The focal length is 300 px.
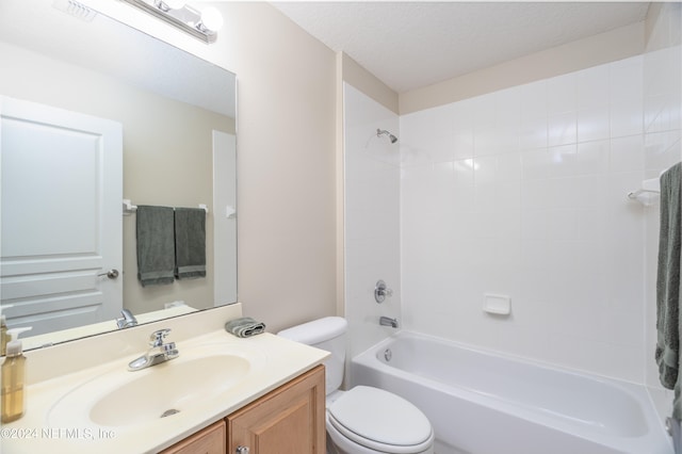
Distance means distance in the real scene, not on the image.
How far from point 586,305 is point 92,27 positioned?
2.68m

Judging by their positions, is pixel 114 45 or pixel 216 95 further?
pixel 216 95

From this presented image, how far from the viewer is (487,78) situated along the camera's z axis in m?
2.12

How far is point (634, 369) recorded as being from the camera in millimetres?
1666

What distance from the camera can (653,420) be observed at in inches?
53.9

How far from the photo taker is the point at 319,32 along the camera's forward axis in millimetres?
1716

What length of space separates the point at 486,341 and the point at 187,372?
193 cm

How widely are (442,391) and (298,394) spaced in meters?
1.00

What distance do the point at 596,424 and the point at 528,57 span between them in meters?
2.25

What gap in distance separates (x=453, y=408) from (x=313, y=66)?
205cm

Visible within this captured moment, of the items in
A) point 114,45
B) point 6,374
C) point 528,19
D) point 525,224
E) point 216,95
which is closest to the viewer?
point 6,374

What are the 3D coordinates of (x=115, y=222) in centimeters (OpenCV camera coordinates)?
(-76, -2, 101)

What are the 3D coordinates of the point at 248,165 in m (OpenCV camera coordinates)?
(-0.44, -0.29, 1.41)

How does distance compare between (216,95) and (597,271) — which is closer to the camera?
(216,95)

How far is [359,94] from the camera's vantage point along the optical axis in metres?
2.05

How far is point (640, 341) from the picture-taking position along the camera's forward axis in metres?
1.65

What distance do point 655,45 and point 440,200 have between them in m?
1.33

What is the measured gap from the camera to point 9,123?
0.82 meters

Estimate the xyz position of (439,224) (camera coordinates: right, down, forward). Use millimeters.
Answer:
(766, -21, 2314)

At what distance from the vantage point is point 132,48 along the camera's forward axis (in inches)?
42.0

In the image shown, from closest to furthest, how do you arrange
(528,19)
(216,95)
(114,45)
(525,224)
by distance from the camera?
(114,45) → (216,95) → (528,19) → (525,224)

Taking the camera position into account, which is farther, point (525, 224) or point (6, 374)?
point (525, 224)

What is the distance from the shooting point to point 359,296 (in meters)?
2.03
